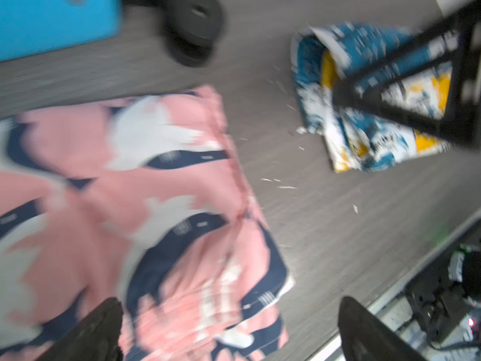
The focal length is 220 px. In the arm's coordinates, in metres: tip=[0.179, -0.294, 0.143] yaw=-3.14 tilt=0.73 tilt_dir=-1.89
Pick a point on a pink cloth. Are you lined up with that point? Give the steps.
Pink cloth: at (68, 207)
Going straight down, the gripper lands at: (192, 279)
Gap right in the image ≈ -0.094 m
Gap up in the image ≈ 0.051 m
Image right, in the arm's axes = (cos(yaw), sin(yaw)) = (cos(-3.14), sin(-3.14)) = (-1.000, -0.002)
Image up, in the arm's axes = (-sin(yaw), cos(yaw)) = (0.002, -1.000)
Move = gap right · image right + gap up · image up = -0.094 · (-1.000, -0.002) + 0.051 · (0.002, -1.000) = (0.094, -0.051) m
Target = tip + move = (0.179, -0.294) + (0.094, -0.051) = (0.273, -0.345) m
Length of the move = √(0.094² + (-0.051)²) = 0.107 m
Lined up (within 0.02 m)? 0.107 ≥ 0.02, so no
